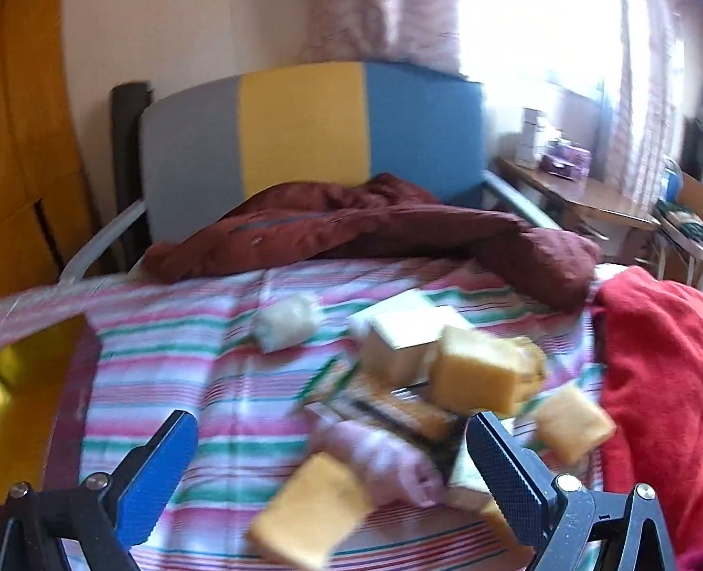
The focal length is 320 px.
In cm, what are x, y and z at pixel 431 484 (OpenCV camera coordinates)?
(5.6, 13.2, 18.2)

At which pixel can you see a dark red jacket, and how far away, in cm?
(375, 234), 47.9 cm

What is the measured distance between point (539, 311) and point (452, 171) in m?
0.662

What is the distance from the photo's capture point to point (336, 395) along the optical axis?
0.254 metres

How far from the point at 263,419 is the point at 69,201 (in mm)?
1433

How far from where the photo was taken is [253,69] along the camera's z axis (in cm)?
97.0

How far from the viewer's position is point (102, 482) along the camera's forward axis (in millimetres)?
53

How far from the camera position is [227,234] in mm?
424

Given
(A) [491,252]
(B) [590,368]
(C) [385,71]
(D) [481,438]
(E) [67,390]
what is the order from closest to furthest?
(D) [481,438] < (E) [67,390] < (B) [590,368] < (A) [491,252] < (C) [385,71]

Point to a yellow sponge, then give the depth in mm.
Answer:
(310, 512), 159 mm

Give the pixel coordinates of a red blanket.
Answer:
(674, 391)

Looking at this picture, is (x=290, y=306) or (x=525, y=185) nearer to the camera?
(x=290, y=306)

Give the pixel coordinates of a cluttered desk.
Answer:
(590,197)

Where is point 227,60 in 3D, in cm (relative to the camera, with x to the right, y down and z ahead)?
(-44.4, -86.8, 93.3)

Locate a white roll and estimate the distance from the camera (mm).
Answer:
(286, 320), 325 mm

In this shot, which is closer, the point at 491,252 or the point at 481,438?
the point at 481,438

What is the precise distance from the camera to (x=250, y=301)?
0.414 m

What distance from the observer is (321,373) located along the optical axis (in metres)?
0.297

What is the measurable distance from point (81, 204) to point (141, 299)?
1.167 meters

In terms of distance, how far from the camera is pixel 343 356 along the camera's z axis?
335 mm

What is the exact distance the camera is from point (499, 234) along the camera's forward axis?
16.75 inches

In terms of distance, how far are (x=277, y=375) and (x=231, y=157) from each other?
32.13 inches
